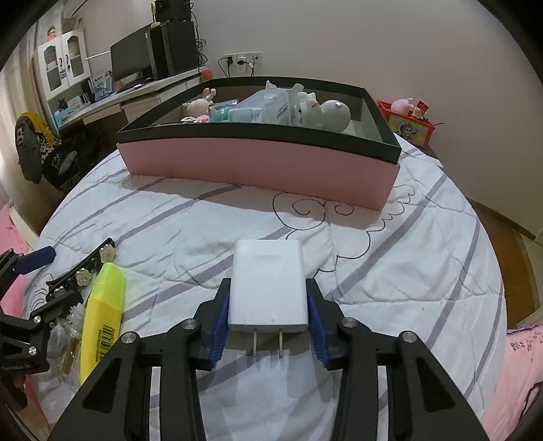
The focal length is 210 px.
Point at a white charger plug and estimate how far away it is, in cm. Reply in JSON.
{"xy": [267, 285], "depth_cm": 10.1}
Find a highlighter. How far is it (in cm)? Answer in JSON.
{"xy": [101, 305], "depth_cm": 9.2}
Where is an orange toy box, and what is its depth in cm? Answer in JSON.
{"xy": [411, 125], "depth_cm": 81.2}
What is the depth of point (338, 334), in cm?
7.1
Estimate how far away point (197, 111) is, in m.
0.248
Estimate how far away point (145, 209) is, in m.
0.164
